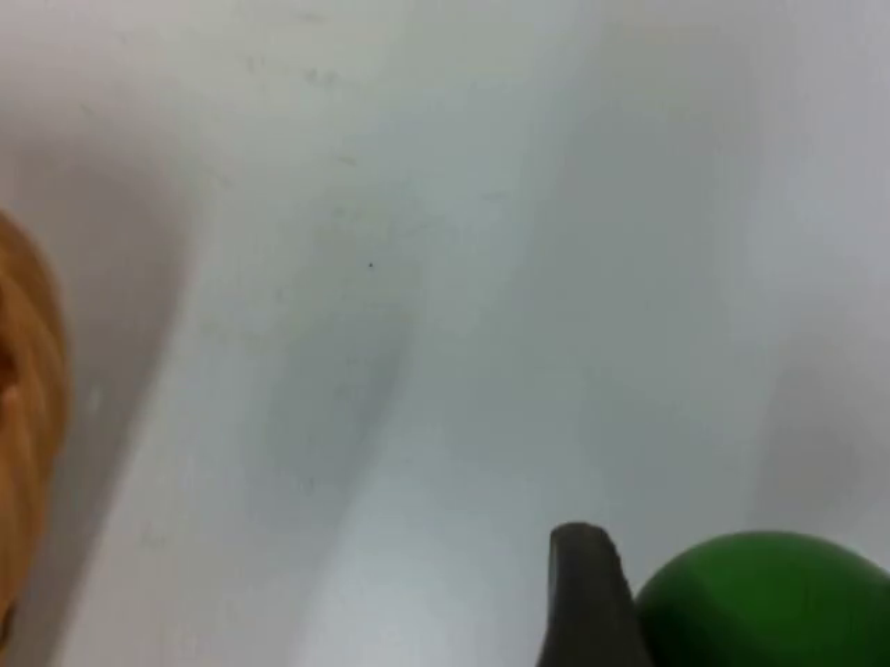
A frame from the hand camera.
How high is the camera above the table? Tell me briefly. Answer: The lens's height over the table is 8.4 inches.
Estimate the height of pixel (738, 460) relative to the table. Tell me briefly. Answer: Pixel (738, 460) is 0.0 inches above the table.
